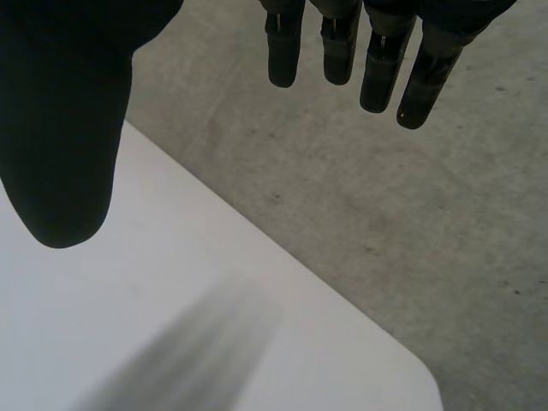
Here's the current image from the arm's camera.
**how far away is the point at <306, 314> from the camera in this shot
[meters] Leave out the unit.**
0.555

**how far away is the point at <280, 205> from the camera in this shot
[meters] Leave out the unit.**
0.672

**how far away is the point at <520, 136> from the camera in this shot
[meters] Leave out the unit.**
0.520

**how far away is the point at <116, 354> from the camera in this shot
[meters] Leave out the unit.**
0.305

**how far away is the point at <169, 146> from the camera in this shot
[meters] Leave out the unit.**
0.724

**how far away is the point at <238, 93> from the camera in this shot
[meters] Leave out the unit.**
0.656

